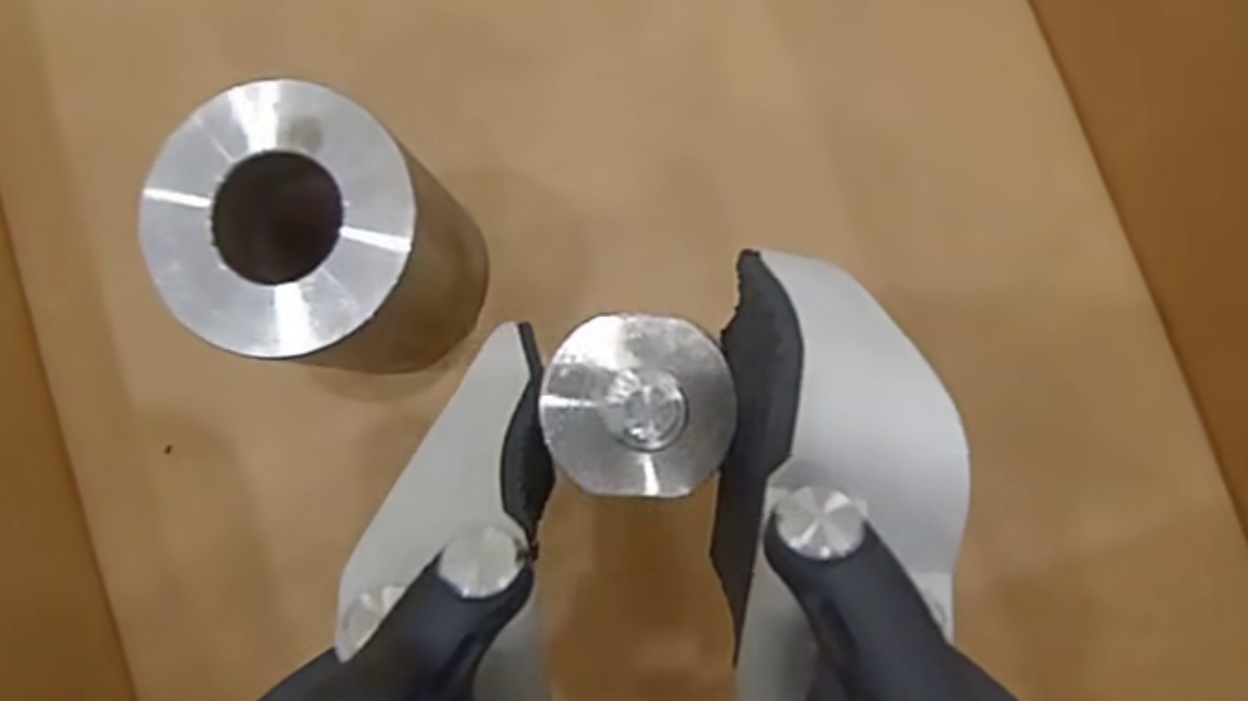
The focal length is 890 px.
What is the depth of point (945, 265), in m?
0.16
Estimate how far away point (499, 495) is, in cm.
9.8
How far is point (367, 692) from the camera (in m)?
0.07
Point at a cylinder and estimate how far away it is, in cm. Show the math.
Position in the image: (286, 227)
Endpoints: (210, 342), (403, 149)
Size in the image = sqrt((403 - 210)^2 + (342 - 149)^2) = 273 px
True size: about 3.6 cm
Distance = focal length * true size / size in the image = 890 * 3.6 / 273 = 11.7 cm
